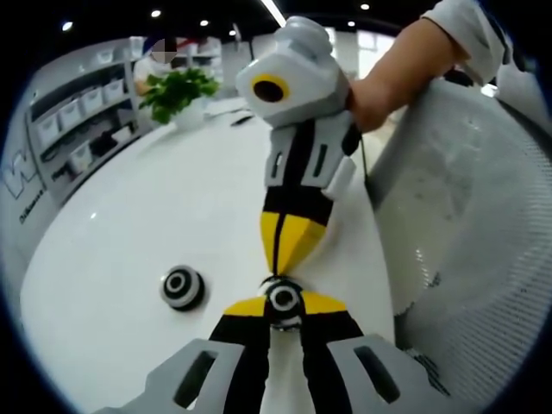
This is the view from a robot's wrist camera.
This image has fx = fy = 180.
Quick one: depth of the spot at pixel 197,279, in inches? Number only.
5.5

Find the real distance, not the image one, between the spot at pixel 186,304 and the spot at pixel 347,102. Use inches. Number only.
8.5

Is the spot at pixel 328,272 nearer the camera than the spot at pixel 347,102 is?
no

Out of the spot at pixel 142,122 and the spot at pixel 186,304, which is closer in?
spot at pixel 186,304

